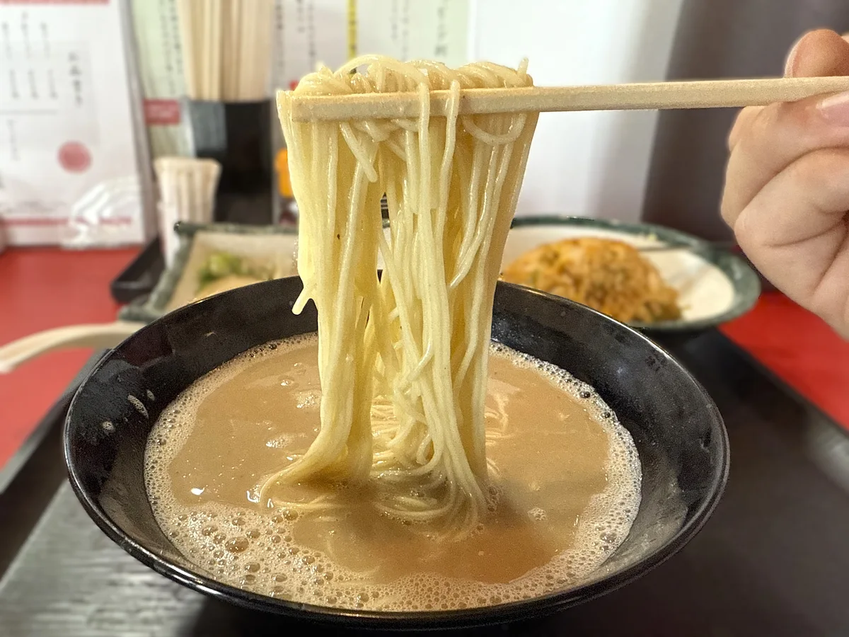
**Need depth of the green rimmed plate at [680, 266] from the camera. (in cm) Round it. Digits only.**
53

